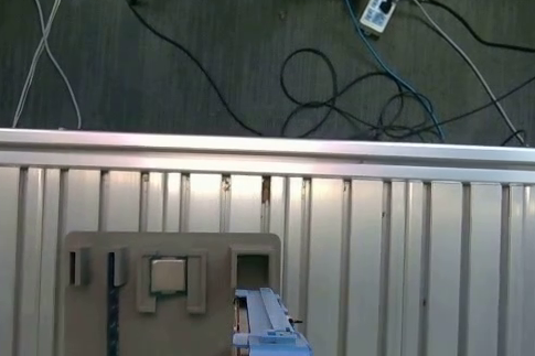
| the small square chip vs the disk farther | the small square chip |
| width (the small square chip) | 1.3 inches |
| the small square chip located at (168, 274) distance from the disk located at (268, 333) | 10.7 inches |
